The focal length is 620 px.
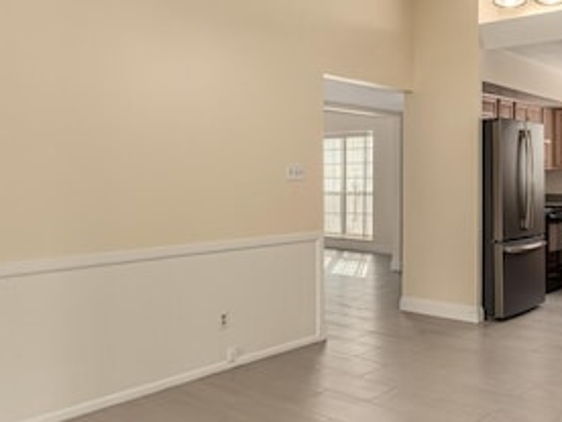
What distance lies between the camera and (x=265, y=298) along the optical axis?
4.63m

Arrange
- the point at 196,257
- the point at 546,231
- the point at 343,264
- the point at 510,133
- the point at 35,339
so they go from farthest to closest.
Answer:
the point at 343,264, the point at 546,231, the point at 510,133, the point at 196,257, the point at 35,339

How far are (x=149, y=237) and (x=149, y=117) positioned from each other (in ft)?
2.41

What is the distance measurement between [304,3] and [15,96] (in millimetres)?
2236

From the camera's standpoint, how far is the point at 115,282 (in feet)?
12.6

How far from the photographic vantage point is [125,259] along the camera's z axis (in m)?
3.86

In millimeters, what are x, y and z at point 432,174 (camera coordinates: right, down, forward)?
(1427, -346, 5680)

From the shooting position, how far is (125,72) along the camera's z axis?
150 inches

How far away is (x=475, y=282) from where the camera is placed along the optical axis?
17.7ft

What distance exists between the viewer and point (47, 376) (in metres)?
3.61

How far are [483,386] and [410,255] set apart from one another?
214 cm

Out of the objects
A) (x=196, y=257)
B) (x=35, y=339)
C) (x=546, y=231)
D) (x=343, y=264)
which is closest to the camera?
(x=35, y=339)

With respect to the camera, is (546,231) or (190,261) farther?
(546,231)

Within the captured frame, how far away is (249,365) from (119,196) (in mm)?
1500

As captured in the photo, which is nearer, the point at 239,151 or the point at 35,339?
the point at 35,339

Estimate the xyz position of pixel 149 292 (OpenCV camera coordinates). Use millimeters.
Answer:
(-779, 488, 4002)

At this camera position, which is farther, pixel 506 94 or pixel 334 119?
pixel 334 119

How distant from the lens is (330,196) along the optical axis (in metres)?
10.7

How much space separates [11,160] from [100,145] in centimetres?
48

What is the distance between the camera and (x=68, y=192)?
11.9 feet

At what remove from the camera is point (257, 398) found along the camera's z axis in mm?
3820

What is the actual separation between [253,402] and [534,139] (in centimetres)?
368

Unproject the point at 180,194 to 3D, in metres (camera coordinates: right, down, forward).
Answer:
(-0.62, -0.11, 4.10)
